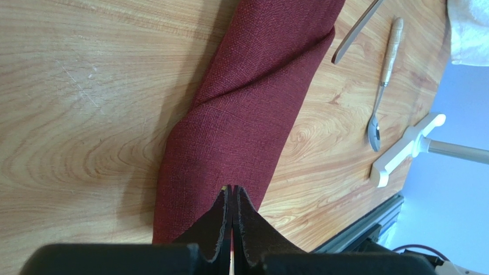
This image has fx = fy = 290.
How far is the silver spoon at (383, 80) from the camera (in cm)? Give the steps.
True span ~ 16.1 cm
Edge pixels: (371, 146), (396, 18)
Span in pixels = sqrt((396 - 371)**2 + (146 - 18)**2) = 130 px
Depth = focal length * true span / span in pixels = 290 * 16.1 / 130 = 35.9 cm
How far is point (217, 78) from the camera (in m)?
0.157
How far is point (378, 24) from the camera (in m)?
0.313
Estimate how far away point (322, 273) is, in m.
0.031
